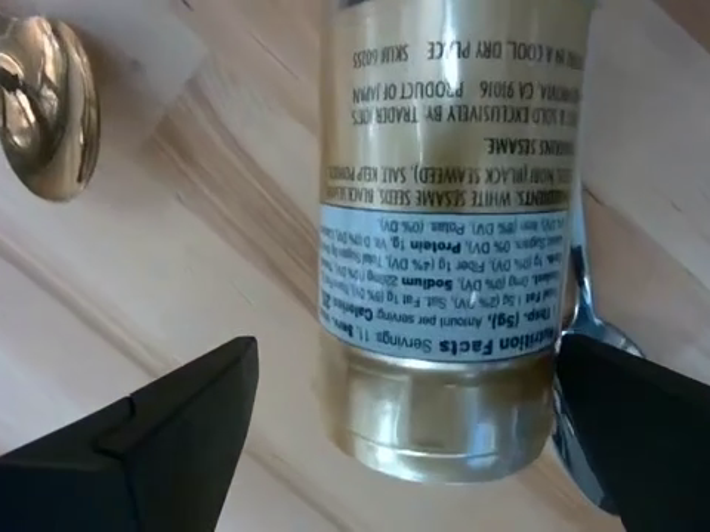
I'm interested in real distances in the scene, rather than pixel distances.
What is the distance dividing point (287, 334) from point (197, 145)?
6.6 centimetres

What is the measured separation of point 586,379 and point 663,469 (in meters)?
0.022

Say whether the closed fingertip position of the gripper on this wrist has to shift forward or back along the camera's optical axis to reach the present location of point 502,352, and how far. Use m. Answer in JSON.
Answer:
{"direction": "back", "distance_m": 0.018}

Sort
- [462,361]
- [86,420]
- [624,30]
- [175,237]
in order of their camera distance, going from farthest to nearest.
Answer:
[175,237] > [624,30] > [462,361] > [86,420]

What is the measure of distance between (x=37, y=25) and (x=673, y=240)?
0.628 feet

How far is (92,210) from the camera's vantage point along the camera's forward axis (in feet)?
0.518

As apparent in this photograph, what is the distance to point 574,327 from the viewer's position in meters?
0.143

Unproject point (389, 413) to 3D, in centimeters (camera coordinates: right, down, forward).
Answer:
(0.7, 2.9, 9.5)

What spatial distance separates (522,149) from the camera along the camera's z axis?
8.5 centimetres

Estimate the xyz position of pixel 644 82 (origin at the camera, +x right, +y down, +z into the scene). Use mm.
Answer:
(80, -51, 130)

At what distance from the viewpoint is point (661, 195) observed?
0.444ft

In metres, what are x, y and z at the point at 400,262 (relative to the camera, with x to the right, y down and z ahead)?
(0.008, -0.001, 0.090)

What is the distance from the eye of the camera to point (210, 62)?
143mm

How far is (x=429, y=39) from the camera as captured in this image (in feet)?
0.264

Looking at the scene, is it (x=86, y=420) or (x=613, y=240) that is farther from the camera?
(x=613, y=240)

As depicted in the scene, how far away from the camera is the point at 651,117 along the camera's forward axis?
131 mm

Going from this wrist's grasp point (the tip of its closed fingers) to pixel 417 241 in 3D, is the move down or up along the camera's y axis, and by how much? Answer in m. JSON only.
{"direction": "up", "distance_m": 0.025}

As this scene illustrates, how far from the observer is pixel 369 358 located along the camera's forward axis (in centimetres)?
9.6

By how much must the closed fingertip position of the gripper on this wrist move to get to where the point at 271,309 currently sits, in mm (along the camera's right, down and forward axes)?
(-40, -6, 48)

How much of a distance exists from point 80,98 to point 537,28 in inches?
4.52

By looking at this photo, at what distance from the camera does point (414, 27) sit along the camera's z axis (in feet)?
0.265

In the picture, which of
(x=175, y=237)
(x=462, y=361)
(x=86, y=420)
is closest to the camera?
(x=86, y=420)

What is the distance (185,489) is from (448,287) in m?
0.055

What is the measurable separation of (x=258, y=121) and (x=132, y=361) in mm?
94

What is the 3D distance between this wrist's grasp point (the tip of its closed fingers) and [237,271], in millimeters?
71

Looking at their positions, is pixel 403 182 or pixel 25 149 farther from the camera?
pixel 25 149

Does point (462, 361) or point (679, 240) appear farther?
point (679, 240)
